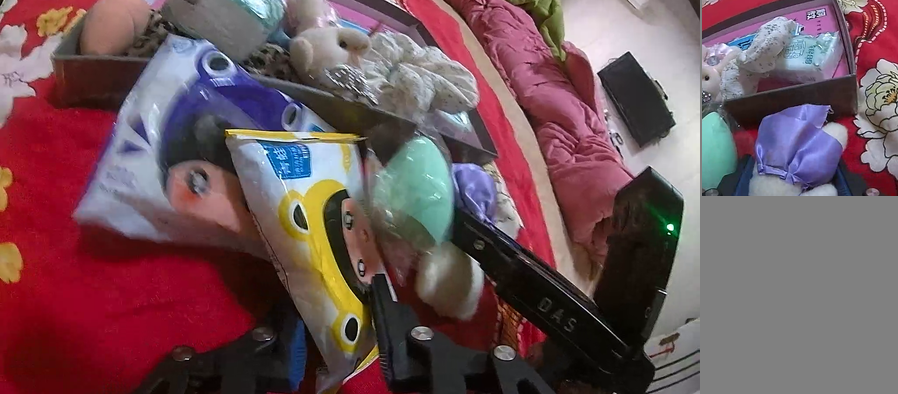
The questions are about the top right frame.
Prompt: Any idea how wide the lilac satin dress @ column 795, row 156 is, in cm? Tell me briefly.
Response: Around 5.3 centimeters across.

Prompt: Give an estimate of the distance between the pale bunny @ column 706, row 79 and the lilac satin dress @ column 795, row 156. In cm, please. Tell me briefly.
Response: Just about 12.9 centimeters.

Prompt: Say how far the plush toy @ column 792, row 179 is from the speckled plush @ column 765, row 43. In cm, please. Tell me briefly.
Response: ~9.0 centimeters

